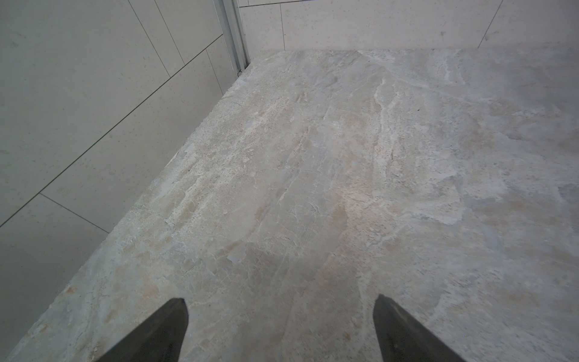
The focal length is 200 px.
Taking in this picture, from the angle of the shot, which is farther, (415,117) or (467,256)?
(415,117)

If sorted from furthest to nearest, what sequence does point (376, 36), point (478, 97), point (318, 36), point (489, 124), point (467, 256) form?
1. point (318, 36)
2. point (376, 36)
3. point (478, 97)
4. point (489, 124)
5. point (467, 256)

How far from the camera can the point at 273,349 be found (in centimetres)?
13.3

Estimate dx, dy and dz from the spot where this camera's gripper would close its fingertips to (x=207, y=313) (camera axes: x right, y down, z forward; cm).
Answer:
(-5.5, 3.6, 5.6)

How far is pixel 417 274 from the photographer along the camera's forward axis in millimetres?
144

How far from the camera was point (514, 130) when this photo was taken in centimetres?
19.9

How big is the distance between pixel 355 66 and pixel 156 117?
30.4cm

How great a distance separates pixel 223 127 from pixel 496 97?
0.329 meters

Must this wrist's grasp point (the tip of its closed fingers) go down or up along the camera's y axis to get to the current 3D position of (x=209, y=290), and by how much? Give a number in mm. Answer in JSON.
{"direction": "down", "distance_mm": 24}

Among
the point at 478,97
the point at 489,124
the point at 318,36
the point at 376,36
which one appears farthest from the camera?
the point at 318,36

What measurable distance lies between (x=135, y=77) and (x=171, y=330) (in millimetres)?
293

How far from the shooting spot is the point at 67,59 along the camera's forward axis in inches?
7.83

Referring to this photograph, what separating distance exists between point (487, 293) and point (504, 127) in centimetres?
16.7

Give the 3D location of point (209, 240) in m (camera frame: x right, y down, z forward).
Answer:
(-0.066, 0.044, 0.186)

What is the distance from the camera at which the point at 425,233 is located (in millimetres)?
159

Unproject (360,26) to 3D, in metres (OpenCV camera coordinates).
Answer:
(0.128, -0.246, 0.326)

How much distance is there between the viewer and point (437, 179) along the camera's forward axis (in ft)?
0.600

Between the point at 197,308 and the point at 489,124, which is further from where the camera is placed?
the point at 489,124

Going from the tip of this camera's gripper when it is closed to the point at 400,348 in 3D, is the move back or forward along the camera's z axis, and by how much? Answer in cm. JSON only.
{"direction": "back", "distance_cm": 2.2}

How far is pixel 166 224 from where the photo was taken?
0.670 ft

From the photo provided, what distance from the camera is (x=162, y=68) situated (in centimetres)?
28.4

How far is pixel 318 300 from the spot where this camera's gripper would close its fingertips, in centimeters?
6.1

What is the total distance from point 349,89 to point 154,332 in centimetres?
31.1

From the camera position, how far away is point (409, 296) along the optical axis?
0.138 m

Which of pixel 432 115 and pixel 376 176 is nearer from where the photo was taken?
pixel 376 176

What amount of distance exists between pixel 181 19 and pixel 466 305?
442 millimetres

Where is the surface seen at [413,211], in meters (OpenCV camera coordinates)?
(0.111, 0.017, 0.170)
